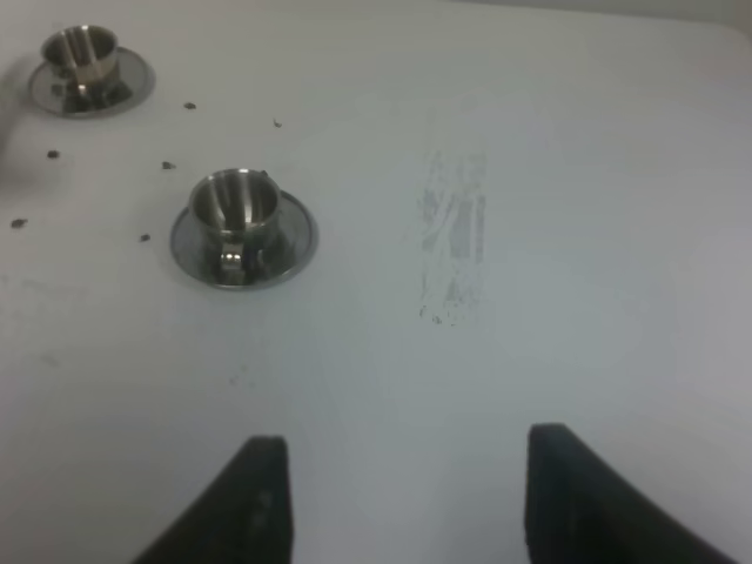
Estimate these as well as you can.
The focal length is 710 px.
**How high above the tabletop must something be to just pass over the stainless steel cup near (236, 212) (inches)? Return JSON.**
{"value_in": 1.6}

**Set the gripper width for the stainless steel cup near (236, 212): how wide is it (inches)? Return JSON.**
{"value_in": 1.9}

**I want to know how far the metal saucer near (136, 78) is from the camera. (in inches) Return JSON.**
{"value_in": 22.6}

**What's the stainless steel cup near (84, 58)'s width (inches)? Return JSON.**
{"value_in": 2.1}

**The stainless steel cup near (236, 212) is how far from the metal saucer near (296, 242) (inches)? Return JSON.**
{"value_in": 1.7}

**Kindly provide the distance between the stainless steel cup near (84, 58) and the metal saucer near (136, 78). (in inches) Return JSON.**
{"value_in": 1.6}

